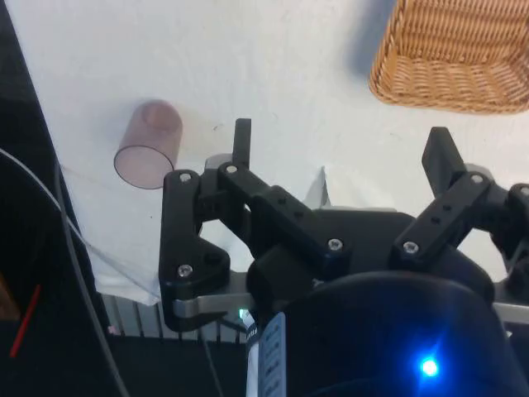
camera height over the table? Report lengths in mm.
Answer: 521 millimetres
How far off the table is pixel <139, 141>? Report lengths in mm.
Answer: 89 millimetres
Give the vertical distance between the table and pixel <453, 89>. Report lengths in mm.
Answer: 52 millimetres
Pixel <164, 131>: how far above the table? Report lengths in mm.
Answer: 46 millimetres
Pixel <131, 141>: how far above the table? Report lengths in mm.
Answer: 87 millimetres
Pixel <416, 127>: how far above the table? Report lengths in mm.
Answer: 0 millimetres
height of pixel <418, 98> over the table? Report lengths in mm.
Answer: 67 millimetres
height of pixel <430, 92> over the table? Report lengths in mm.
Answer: 58 millimetres
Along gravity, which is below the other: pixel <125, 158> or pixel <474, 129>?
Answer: pixel <474, 129>
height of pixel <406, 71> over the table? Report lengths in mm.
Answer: 30 millimetres
